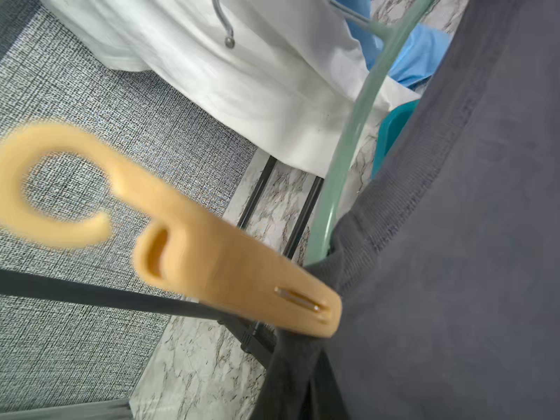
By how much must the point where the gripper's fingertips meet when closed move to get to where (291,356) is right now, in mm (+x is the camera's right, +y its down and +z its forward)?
(-2, -11, -24)

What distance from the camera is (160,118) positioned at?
0.54m

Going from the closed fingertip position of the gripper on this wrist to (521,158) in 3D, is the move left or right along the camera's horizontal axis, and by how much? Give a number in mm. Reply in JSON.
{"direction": "right", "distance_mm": 105}

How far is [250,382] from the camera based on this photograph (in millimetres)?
372

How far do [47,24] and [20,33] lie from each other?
3.9cm

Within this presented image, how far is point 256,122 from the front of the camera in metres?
0.41

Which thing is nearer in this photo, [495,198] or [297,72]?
[495,198]

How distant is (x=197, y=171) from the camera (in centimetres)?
62.2

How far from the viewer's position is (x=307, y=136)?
1.408 feet

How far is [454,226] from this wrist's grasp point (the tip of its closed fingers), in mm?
84

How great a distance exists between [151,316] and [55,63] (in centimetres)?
51.4

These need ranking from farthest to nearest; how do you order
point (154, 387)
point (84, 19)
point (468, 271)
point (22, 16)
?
1. point (154, 387)
2. point (22, 16)
3. point (84, 19)
4. point (468, 271)

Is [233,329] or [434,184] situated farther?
[233,329]

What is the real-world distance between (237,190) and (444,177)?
0.54 metres

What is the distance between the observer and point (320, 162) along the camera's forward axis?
421 millimetres

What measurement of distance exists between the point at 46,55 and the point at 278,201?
1.479 ft

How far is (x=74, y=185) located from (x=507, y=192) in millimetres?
627

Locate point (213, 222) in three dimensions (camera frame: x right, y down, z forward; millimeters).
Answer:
(-13, 2, 48)

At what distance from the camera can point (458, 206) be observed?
0.10 m

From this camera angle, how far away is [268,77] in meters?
0.38

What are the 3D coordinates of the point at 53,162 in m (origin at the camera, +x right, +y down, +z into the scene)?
(-0.412, -0.080, 0.452)

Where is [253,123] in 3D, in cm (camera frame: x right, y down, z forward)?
(-4.5, -14.1, 41.4)

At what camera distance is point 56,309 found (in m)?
0.49

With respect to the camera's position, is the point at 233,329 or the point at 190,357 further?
the point at 190,357

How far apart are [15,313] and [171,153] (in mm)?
396

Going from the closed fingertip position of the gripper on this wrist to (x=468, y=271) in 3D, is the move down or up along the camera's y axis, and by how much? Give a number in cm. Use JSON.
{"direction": "up", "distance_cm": 2.8}

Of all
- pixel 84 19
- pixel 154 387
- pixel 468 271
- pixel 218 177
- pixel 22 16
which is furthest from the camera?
pixel 218 177
